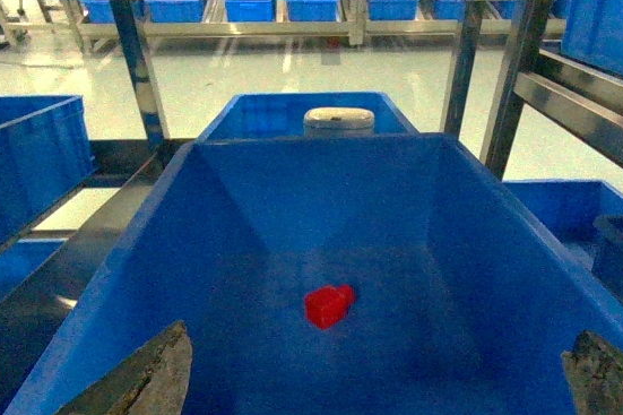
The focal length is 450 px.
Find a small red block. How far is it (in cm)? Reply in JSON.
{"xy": [330, 305], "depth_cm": 51.9}
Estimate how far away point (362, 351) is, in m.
0.500
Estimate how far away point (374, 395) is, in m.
0.446
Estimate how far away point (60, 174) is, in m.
0.896
